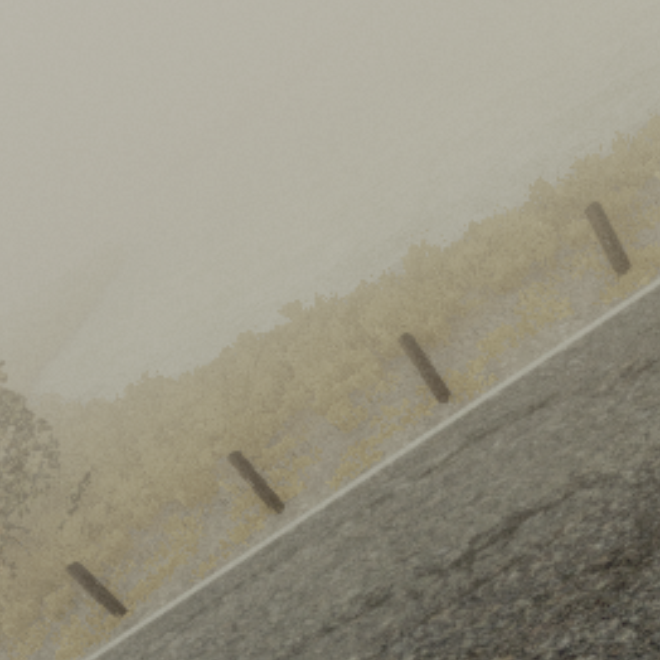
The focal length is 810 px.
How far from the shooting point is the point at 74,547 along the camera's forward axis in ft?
41.9

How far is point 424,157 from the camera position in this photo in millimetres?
22794

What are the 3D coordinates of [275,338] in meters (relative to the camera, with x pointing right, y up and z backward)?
(-1.04, -0.25, -15.18)

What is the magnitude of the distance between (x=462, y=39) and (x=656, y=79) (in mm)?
21214

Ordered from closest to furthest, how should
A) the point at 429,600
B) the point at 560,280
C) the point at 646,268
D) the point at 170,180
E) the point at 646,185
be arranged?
the point at 429,600, the point at 646,268, the point at 560,280, the point at 646,185, the point at 170,180

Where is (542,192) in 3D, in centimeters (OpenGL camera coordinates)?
(327, 203, -1303)

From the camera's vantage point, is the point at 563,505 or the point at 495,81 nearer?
the point at 563,505

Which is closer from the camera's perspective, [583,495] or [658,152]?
[583,495]

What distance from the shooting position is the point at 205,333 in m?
21.2

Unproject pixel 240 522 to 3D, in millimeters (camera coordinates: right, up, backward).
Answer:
(-1163, -2515, -10088)

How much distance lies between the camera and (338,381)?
12278 mm

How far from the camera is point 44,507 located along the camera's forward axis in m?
15.3

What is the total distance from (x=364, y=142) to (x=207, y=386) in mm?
17266

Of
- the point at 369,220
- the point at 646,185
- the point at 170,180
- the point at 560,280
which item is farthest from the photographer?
the point at 170,180

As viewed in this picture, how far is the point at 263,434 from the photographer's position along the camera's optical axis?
39.2 feet

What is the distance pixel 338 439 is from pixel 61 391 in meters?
17.4

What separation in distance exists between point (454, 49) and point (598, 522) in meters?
31.7

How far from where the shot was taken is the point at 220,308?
2263 centimetres

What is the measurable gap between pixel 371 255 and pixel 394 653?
12365mm

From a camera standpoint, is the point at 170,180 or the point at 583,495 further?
the point at 170,180

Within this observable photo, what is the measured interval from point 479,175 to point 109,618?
1239cm

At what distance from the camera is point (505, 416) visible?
28.1 ft
